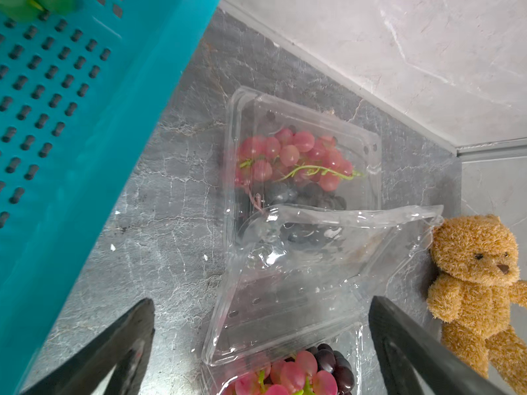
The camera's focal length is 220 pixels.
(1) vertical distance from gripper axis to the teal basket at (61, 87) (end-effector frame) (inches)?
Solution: 3.1 up
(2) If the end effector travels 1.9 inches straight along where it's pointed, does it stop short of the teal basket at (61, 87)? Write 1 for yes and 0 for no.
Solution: 1
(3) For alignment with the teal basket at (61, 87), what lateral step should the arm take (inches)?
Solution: 5.3 left
